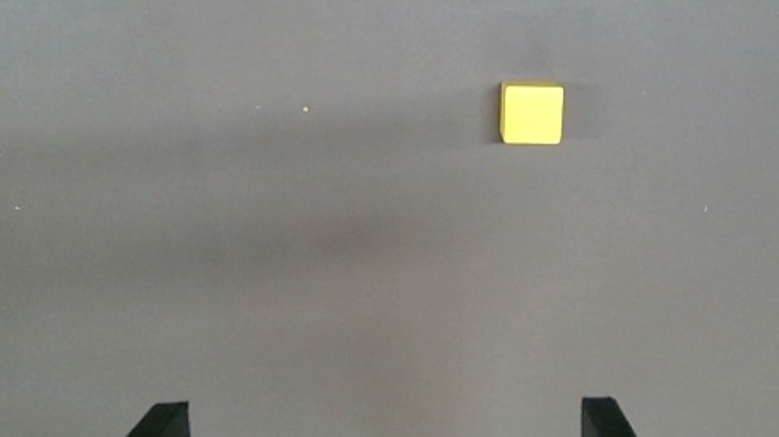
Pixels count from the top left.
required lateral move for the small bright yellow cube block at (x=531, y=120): right
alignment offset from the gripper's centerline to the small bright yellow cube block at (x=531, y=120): right by 0.101 metres and up by 0.055 metres
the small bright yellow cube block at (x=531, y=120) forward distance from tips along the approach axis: 0.413 metres
